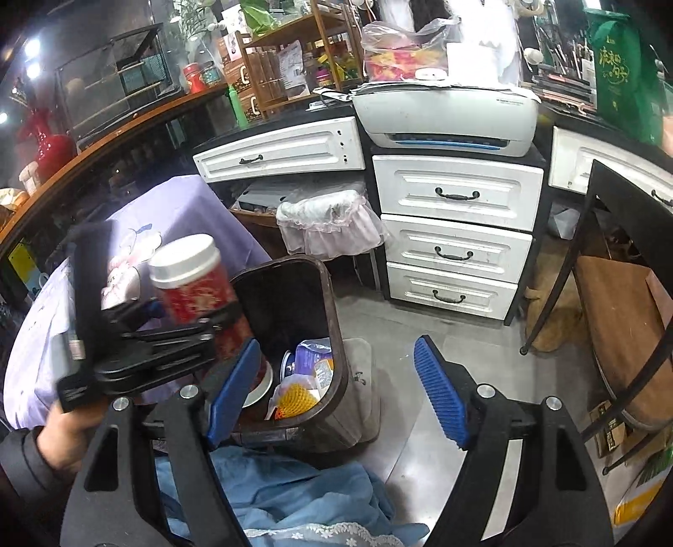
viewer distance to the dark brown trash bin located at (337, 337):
32.0 centimeters
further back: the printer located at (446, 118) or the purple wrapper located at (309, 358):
The purple wrapper
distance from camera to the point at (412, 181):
59.8 centimeters
